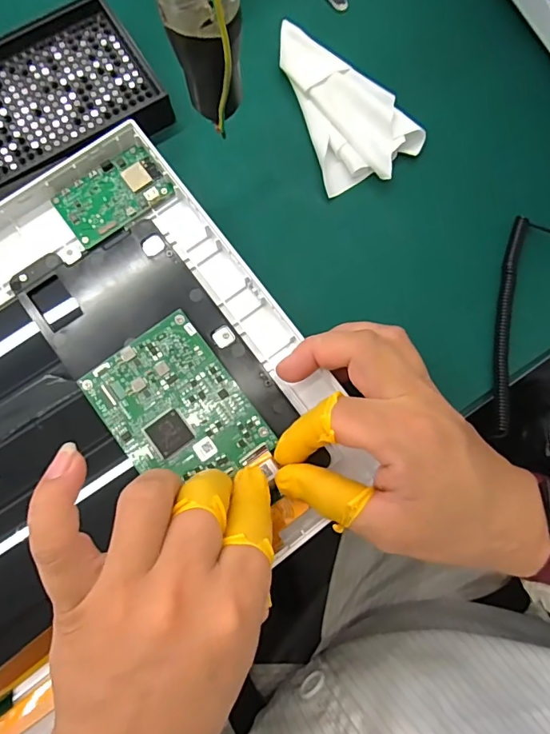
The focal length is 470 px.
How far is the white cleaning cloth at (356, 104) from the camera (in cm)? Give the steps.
Endpoints: (284, 19), (346, 191)
Real size ≈ 12.0 cm
Size in pixels = sqrt((346 - 284)^2 + (191 - 19)^2) = 183 px
Distance from the camera = focal length * real size / size in pixels = 470 * 12.0 / 183 = 30.8 cm
